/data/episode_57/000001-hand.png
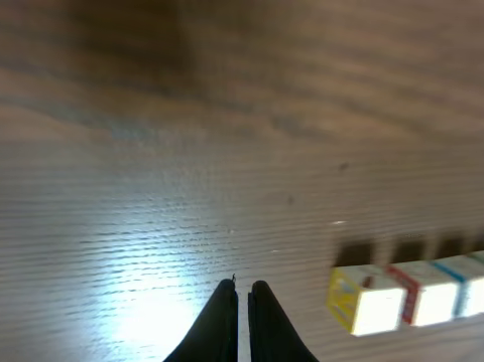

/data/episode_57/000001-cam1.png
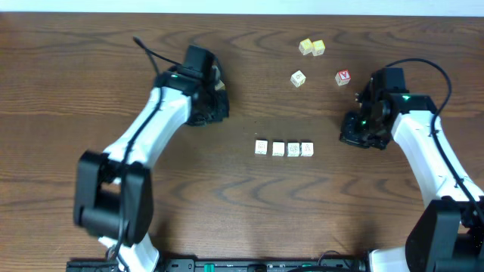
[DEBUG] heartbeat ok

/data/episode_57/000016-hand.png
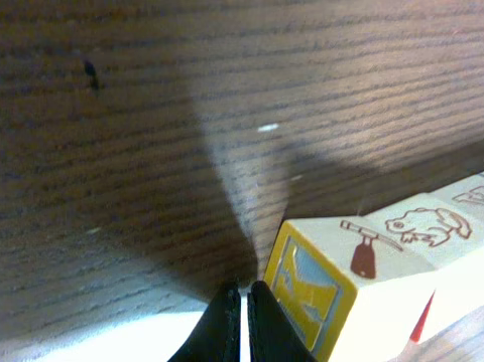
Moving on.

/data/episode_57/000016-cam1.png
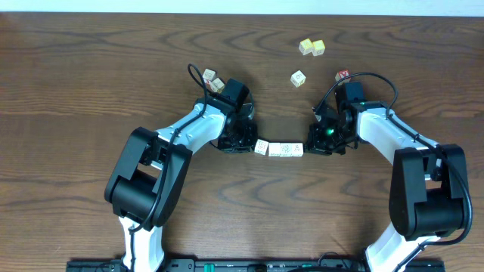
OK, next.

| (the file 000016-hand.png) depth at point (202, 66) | 6.4 cm |
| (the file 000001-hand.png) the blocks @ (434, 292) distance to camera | 20.2 cm |
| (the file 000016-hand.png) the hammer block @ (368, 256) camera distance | 8.3 cm |
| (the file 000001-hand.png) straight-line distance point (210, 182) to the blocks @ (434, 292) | 15.6 cm |
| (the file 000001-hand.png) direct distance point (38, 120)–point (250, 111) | 9.6 cm |
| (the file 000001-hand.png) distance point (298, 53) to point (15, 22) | 12.5 cm |
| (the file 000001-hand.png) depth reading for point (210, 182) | 17.1 cm |
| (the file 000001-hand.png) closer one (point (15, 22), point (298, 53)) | point (15, 22) |
